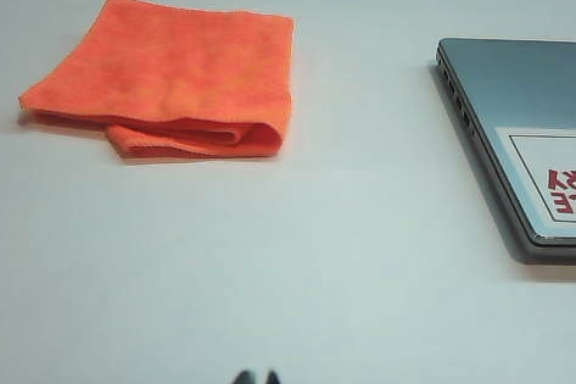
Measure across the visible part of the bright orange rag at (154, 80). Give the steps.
Actual size ≈ 16.2 cm
Opposite edges: (55, 69), (288, 95)
Apparent size = √((288 − 55)² + (95 − 69)²) = 234 px
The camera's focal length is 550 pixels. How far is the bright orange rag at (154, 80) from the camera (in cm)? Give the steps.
Depth = focal length × actual size / apparent size = 550 × 16.2 / 234 = 38.1 cm
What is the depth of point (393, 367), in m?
0.234
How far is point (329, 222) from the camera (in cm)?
30.0
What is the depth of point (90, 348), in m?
0.232
